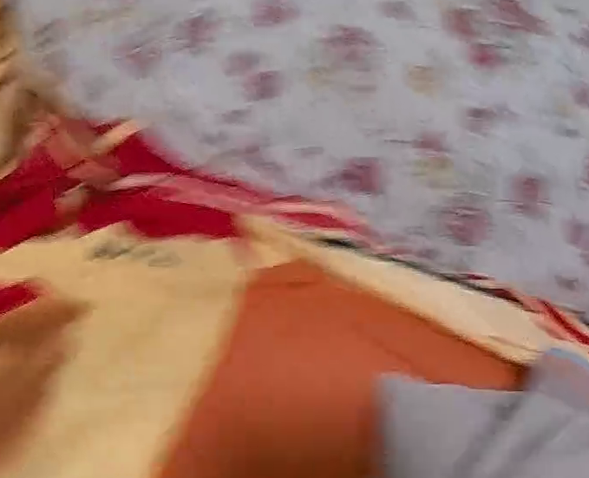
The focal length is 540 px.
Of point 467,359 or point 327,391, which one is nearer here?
point 327,391

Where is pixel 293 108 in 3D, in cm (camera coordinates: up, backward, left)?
(8.9, -35.6, 0.3)

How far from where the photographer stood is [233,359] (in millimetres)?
235

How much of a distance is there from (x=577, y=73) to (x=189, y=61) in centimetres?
27.0

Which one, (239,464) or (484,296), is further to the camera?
(484,296)

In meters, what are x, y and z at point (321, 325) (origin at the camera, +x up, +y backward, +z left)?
(-0.044, -0.272, -0.014)

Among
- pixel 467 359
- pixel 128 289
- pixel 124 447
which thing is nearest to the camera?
pixel 124 447

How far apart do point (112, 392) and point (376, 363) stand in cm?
12.9

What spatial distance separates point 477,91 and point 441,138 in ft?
0.140

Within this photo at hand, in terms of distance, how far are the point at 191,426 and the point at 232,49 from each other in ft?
0.860

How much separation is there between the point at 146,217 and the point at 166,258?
2.16 inches

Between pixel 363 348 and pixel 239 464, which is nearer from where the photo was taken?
pixel 239 464

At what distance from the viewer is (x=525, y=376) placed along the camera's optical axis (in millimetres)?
281

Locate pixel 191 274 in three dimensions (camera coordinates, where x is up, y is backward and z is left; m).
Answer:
(-0.017, -0.273, 0.053)

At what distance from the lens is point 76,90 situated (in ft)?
1.240

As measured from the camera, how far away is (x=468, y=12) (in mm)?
342

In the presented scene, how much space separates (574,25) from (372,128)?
0.554 feet

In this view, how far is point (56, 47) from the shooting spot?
0.377m

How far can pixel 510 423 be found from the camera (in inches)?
7.19

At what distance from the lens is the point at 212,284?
273 mm

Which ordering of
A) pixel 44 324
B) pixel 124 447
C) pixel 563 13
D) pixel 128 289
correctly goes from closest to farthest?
pixel 124 447
pixel 44 324
pixel 128 289
pixel 563 13

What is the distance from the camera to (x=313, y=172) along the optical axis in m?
0.356

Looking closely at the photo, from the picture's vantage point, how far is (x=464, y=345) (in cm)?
29.2
